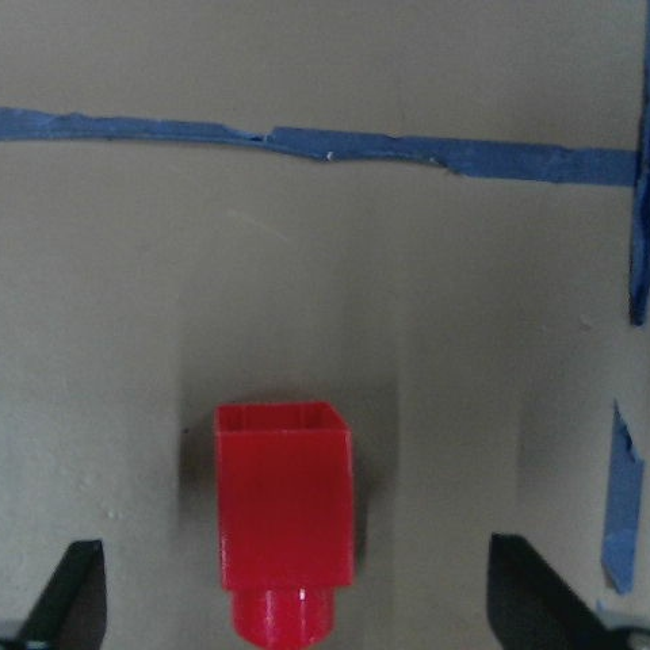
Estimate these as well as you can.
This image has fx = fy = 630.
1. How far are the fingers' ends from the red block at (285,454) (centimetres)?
3.3 cm
